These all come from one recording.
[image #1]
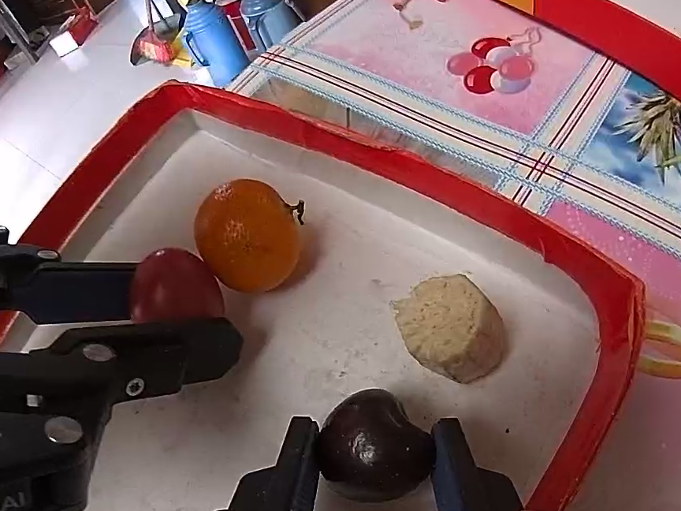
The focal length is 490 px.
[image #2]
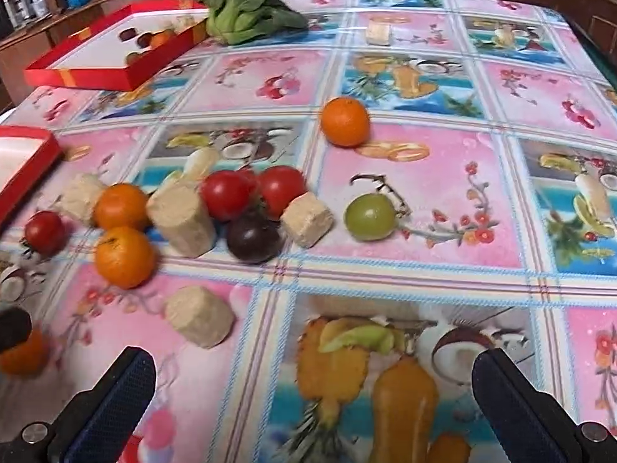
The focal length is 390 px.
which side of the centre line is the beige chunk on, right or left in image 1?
right

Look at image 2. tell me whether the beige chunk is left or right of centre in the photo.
left

